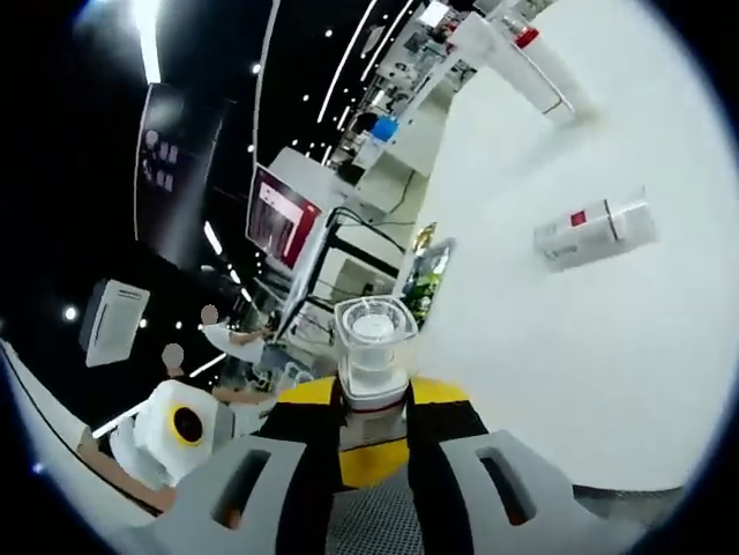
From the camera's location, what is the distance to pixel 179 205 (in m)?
0.548

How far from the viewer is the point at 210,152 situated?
1.519ft

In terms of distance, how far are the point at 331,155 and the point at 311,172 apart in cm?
87.6

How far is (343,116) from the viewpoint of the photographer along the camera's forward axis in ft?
15.888

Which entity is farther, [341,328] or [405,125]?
[405,125]

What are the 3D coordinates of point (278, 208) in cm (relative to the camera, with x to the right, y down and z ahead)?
(-25.8, -17.8, 62.7)

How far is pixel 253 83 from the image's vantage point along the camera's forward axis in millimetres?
2241

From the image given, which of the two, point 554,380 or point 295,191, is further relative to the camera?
point 295,191

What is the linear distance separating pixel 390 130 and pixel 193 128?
9.214ft

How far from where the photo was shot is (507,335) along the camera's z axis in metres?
0.200

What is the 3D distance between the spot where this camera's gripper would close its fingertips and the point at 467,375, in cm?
13.6

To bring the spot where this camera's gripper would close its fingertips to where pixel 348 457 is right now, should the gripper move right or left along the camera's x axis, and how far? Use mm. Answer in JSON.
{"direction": "left", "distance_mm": 24}

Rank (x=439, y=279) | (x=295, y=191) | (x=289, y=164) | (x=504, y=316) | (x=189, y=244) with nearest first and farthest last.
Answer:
(x=504, y=316)
(x=439, y=279)
(x=295, y=191)
(x=189, y=244)
(x=289, y=164)

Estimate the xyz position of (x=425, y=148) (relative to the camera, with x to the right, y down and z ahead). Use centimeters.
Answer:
(63.7, -147.5, 258.3)

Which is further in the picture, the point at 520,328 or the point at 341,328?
the point at 520,328

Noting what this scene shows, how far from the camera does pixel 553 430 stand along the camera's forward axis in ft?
0.355

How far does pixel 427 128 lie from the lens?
2.335 metres

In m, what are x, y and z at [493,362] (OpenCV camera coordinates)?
(0.115, 0.084, 0.199)

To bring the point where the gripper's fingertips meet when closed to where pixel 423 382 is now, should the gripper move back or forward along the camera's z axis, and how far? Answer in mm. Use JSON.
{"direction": "back", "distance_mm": 30}

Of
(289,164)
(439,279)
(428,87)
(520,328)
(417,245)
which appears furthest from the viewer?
(289,164)

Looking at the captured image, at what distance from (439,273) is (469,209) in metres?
0.119

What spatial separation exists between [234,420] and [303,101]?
5.373 m

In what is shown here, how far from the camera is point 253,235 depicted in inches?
30.57

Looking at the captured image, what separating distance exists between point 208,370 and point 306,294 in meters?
5.684

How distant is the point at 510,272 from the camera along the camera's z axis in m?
0.232

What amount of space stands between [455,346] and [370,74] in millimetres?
6244

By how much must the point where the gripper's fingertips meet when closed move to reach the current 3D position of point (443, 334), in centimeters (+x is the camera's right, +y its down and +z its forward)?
(7.9, 2.2, 16.2)
